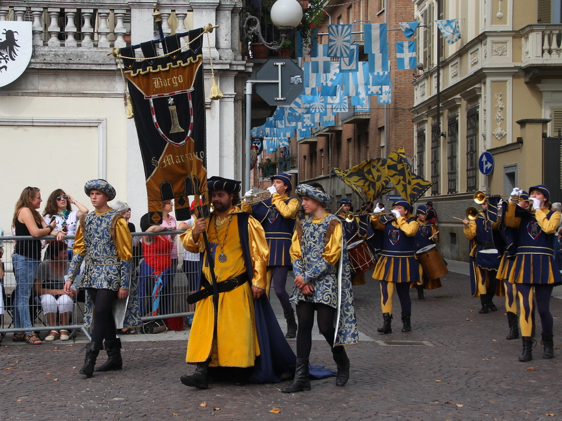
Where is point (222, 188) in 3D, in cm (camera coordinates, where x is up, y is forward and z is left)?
(19, 630, 51)

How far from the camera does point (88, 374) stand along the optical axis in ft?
21.7

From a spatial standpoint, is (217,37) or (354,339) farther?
(217,37)

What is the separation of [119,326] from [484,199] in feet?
15.5

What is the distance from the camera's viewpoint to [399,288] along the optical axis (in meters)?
9.32

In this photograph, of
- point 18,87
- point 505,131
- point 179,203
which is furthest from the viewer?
point 505,131

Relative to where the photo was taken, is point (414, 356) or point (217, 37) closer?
point (414, 356)

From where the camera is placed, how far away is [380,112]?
32655 mm

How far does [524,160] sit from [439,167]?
782 cm

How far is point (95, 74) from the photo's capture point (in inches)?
484

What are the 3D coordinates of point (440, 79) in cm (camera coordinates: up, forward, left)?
(457, 2511, -557)

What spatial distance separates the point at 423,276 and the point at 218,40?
5440 millimetres

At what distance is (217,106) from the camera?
41.2 feet

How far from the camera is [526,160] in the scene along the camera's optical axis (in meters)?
17.8

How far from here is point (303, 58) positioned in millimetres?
19156

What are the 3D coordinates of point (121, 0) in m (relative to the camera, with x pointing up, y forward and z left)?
(3.61, 12.23, 2.74)

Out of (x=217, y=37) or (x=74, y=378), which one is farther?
(x=217, y=37)

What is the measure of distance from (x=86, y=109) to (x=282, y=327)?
554 cm

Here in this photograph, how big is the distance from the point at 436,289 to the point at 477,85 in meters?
8.77

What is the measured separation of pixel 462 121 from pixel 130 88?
1753 cm

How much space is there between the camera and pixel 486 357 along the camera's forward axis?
7.75m

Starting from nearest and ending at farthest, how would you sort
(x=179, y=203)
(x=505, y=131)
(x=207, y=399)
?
(x=207, y=399), (x=179, y=203), (x=505, y=131)

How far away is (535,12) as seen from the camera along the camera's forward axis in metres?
20.1
